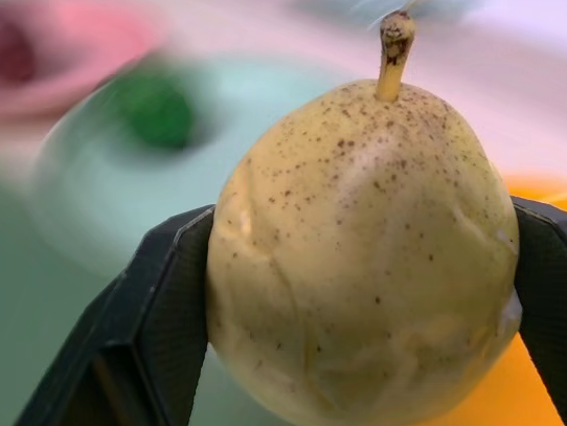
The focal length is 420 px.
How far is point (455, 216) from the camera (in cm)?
7.1
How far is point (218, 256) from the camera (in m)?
0.08
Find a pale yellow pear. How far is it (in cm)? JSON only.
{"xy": [363, 261], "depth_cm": 6.6}
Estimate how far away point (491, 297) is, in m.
0.07
